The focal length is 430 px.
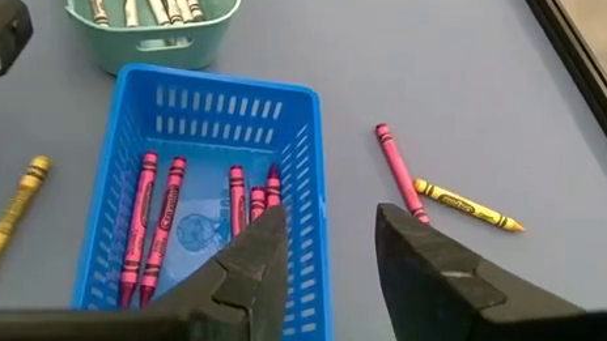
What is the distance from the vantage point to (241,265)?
72 mm

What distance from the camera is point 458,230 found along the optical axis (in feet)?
1.008

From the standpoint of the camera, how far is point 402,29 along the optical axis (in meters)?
0.384

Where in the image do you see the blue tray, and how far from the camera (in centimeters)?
(136, 107), 23.9 centimeters

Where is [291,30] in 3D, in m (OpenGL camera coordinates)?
(-0.010, 0.115, -0.345)

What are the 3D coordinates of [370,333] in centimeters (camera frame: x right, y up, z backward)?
(4.0, -9.8, -25.8)

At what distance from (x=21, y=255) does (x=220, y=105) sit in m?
0.135

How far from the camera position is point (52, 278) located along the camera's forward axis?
22.2 centimetres

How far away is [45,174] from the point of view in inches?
9.51

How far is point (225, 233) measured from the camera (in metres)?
0.256

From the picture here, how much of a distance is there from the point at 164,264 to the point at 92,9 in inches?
7.39

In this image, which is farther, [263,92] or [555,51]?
[555,51]

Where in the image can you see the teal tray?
(212,15)

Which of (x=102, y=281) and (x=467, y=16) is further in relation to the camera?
(x=467, y=16)

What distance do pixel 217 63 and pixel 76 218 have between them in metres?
0.145

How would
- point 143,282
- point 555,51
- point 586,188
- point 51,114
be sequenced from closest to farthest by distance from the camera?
point 143,282 < point 51,114 < point 586,188 < point 555,51

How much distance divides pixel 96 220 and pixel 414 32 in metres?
0.315

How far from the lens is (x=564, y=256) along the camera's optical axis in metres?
0.324

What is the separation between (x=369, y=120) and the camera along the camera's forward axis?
32.8 cm
